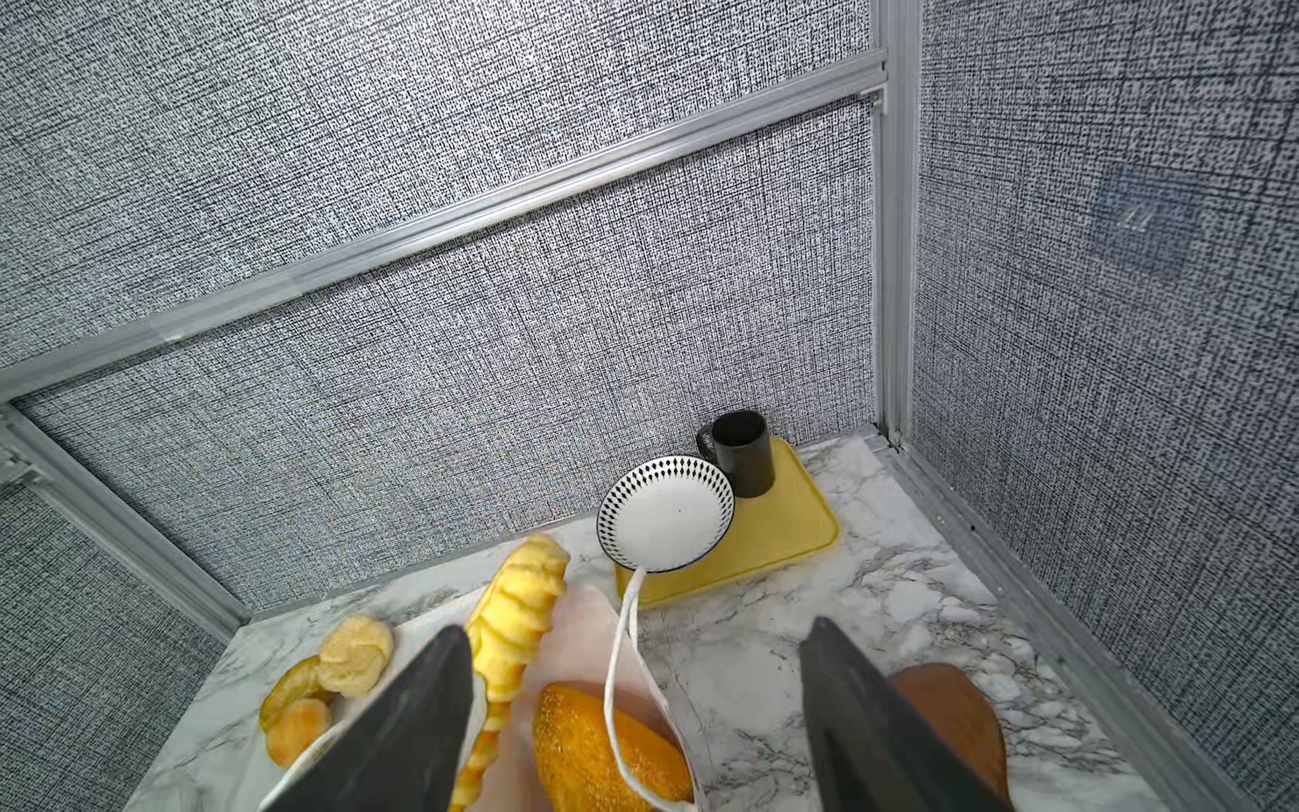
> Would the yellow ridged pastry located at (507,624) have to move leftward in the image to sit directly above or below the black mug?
no
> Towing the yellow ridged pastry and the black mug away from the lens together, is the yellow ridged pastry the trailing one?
yes
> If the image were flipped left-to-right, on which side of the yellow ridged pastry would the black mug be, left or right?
left
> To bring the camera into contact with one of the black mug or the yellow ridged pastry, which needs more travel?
the black mug
